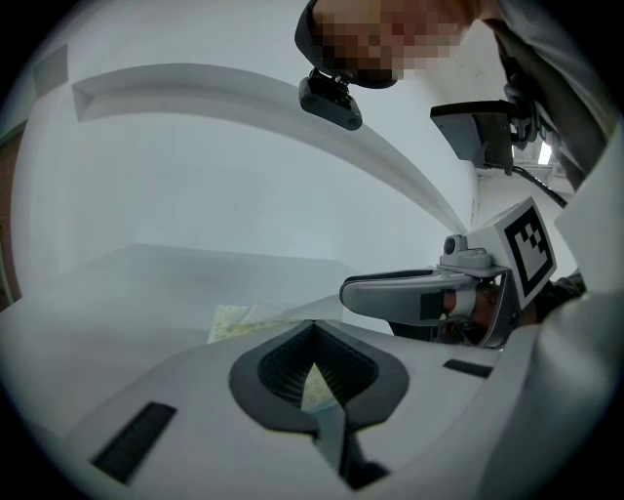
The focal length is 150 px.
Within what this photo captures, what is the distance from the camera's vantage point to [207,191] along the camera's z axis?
1.719ft

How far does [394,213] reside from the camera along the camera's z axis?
3.530ft

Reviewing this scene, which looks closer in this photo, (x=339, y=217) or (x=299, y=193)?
(x=299, y=193)

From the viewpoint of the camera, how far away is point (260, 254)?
2.290 ft

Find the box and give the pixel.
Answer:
(237, 318)

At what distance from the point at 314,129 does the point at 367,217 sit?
2.061ft

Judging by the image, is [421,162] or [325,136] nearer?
[325,136]

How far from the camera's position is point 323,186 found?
0.758 m

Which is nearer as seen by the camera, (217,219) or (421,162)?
(217,219)

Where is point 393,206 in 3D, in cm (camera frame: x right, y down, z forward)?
(65.4, -34.9, 105.6)

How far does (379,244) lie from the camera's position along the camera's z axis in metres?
1.066

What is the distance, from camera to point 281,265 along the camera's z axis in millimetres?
638

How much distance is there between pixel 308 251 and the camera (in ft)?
2.646

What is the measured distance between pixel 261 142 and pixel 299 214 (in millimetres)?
396

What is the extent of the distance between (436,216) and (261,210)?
199.6 centimetres

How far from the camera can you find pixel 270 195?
651 millimetres

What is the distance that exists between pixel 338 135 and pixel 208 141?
27.13 inches

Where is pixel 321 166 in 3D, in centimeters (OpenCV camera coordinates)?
(5.4, -45.2, 72.7)
